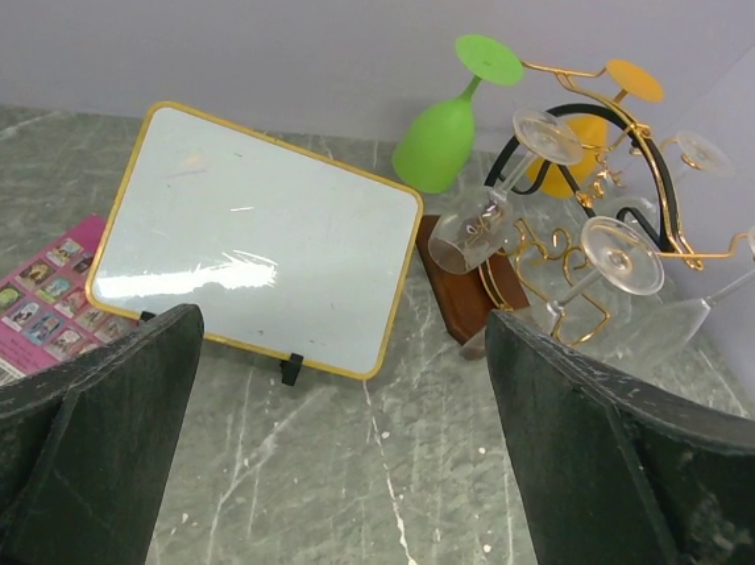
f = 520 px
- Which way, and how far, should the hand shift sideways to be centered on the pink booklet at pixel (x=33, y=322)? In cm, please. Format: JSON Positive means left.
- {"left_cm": 29.5}
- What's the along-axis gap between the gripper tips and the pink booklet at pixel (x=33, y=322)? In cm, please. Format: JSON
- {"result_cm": 17.2}
